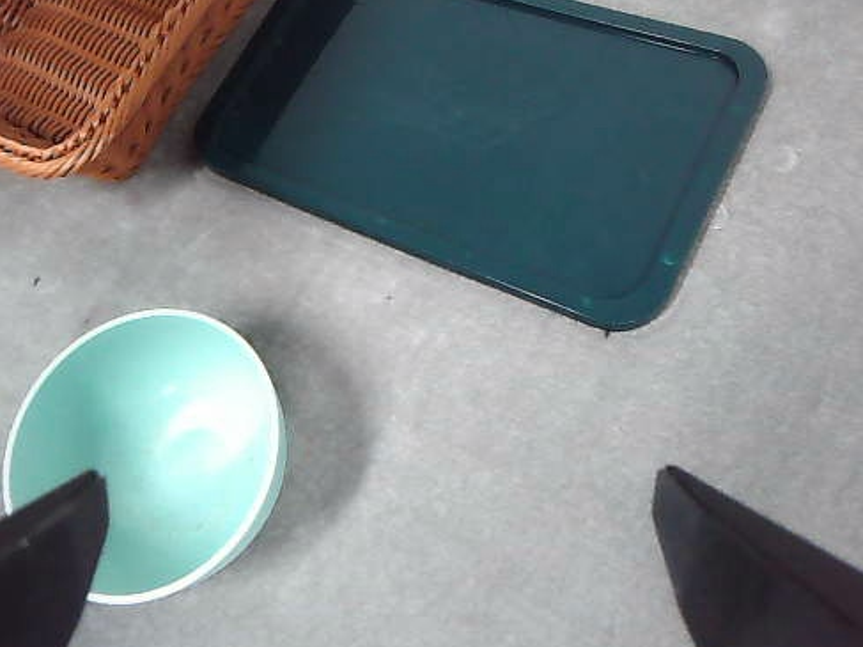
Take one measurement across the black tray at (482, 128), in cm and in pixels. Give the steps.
True size ≈ 27.3 cm
Edge pixels: (260, 24), (717, 204)
Apparent size = sqrt((717 - 260)^2 + (204 - 24)^2) = 491 px
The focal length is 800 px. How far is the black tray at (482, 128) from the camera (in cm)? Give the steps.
Distance = focal length * true size / apparent size = 800 * 27.3 / 491 = 44.5 cm
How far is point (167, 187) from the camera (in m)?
0.445
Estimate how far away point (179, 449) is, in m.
0.383
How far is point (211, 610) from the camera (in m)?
0.351
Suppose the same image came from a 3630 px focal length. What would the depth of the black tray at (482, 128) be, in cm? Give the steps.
Distance = focal length * true size / apparent size = 3630 * 27.3 / 491 = 201.8 cm
